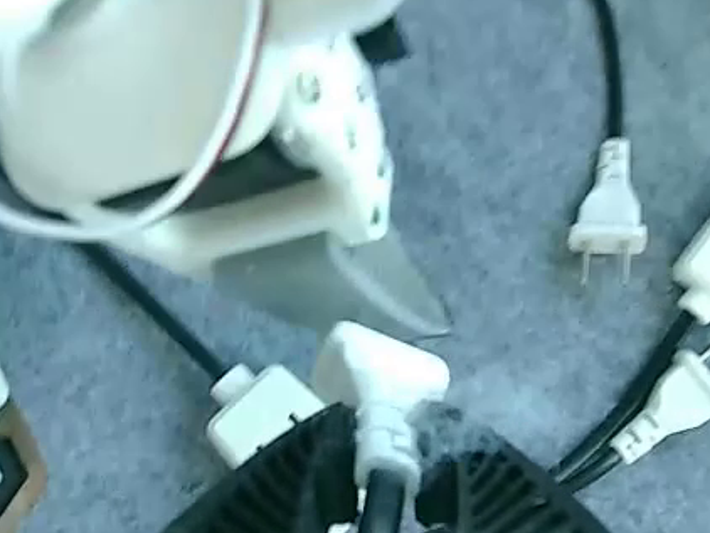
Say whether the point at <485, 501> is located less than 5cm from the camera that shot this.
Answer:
no
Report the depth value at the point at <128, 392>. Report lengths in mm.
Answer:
235mm
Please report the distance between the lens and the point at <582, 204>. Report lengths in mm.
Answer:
247mm
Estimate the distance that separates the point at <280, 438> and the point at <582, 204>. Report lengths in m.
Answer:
0.167m
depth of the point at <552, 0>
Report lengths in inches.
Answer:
10.4in
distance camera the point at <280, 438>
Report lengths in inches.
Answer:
4.4in
